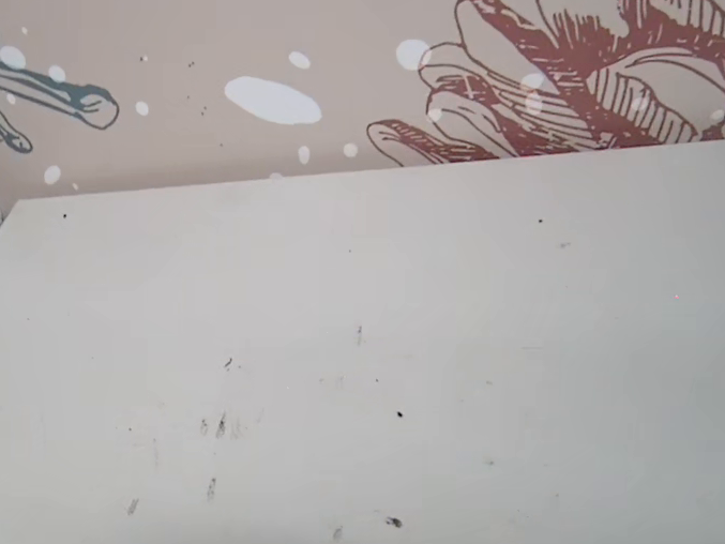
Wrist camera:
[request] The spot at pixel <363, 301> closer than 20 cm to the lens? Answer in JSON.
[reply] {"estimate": false}
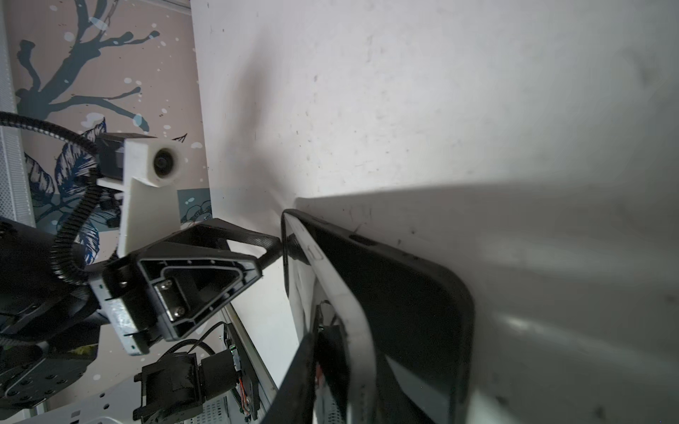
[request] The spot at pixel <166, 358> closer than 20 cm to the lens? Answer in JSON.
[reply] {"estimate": false}
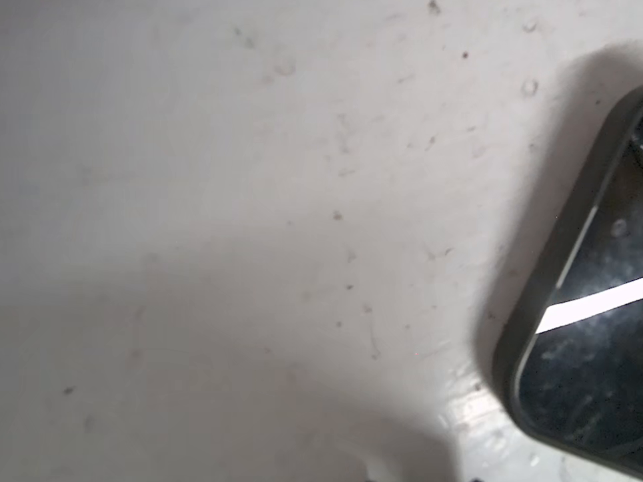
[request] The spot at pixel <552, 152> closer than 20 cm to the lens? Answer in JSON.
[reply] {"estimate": true}
